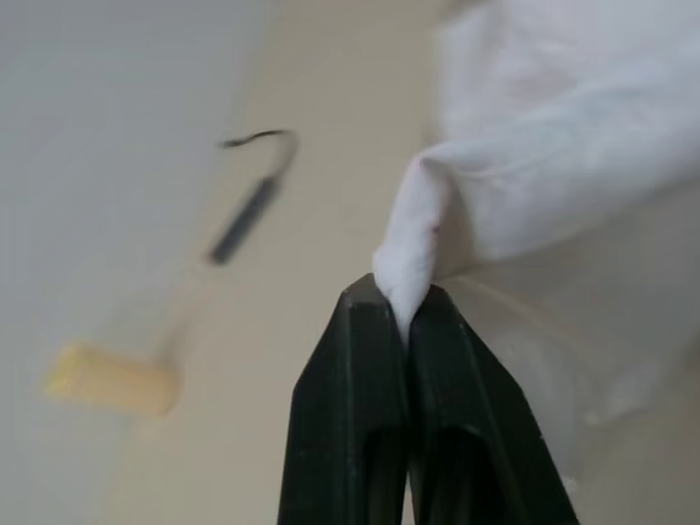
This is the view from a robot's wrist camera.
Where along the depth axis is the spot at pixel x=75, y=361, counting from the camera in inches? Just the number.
18.4

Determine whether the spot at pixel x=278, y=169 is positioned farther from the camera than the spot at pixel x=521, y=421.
Yep.

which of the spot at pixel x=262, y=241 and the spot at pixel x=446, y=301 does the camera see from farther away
spot at pixel x=262, y=241

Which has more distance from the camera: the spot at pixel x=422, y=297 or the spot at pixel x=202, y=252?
spot at pixel x=202, y=252

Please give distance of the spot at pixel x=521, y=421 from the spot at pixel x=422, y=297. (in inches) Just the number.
0.9

